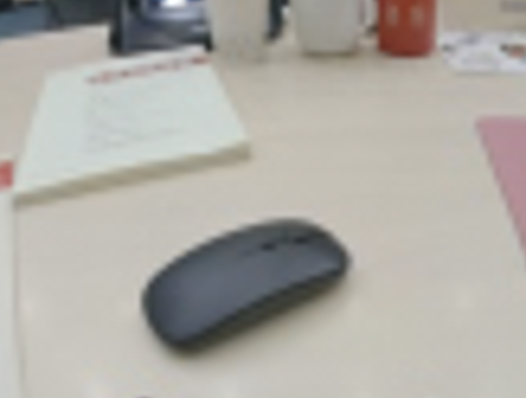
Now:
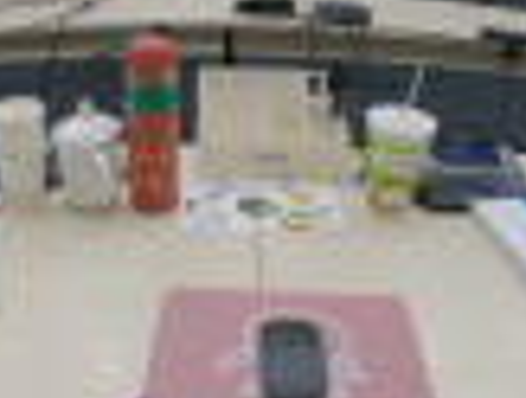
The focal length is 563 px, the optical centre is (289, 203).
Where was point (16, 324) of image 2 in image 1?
[286, 167]
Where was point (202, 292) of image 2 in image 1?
[518, 122]
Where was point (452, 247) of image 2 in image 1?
out of view
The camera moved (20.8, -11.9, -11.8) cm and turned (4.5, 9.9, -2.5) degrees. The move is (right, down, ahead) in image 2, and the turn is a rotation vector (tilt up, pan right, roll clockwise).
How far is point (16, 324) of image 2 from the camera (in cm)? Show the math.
In image 1: (286, 167)
Lens distortion: too large to triangulate
Depth by eye ≈ 51.7 cm
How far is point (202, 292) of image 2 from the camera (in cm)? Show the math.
In image 1: (518, 122)
Lens distortion: too large to triangulate
Depth by eye ≈ 58.9 cm
